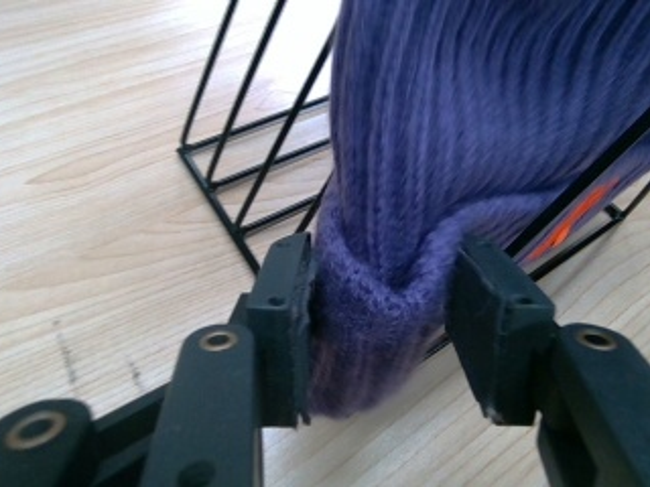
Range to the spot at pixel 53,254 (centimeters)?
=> 19.6 centimeters.
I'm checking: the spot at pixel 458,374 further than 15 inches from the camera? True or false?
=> False.
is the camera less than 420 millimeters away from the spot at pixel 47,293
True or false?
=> True.
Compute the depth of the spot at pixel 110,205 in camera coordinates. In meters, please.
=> 0.213 meters.
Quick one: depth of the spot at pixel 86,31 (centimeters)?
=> 28.5 centimeters.
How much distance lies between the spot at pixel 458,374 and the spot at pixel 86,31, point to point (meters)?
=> 0.303 meters.
